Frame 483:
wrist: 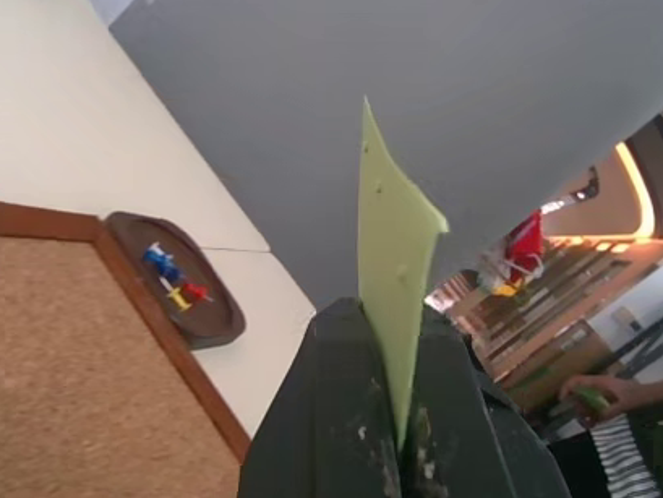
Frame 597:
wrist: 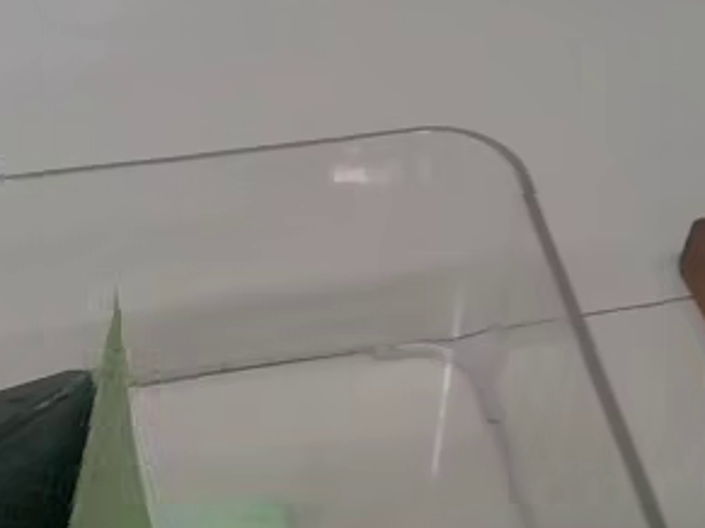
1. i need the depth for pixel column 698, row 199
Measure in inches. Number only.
9.6
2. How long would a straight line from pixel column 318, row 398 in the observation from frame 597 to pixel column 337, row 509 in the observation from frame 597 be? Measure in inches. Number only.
1.2
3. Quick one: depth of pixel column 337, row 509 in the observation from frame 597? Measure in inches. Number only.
7.5
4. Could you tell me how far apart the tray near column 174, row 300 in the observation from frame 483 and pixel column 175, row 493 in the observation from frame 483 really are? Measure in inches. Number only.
5.2
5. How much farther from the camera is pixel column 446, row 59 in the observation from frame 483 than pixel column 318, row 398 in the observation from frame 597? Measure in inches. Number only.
23.7
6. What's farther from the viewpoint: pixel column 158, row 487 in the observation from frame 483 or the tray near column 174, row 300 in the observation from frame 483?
tray near column 174, row 300 in the observation from frame 483
